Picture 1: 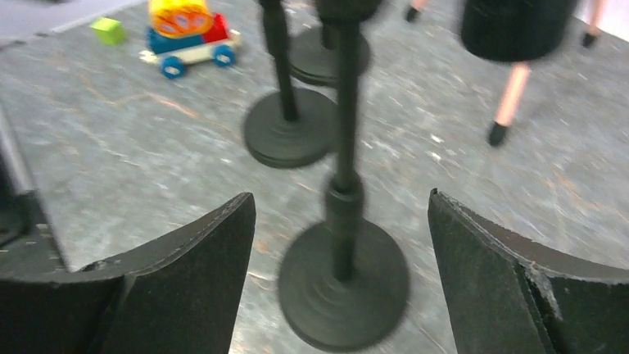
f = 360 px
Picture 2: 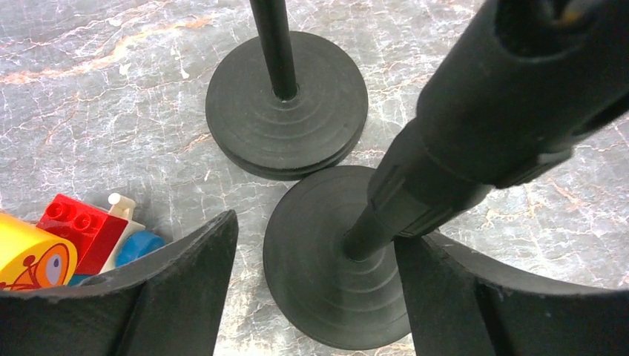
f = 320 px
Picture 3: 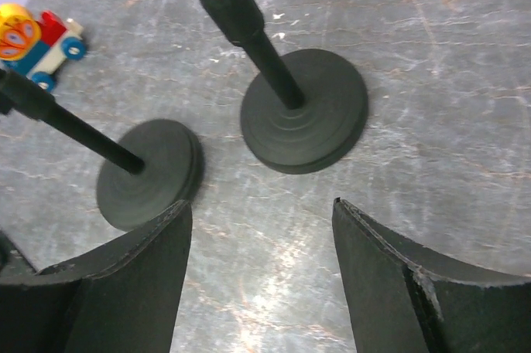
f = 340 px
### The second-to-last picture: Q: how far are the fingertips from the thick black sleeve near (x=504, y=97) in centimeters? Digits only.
11.3

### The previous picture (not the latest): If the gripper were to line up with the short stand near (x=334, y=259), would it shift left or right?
right

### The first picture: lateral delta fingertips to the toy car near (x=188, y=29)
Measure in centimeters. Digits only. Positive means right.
-18.5

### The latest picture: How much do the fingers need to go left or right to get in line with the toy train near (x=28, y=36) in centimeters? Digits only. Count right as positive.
-28.9

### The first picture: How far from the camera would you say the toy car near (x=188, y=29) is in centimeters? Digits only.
41.8

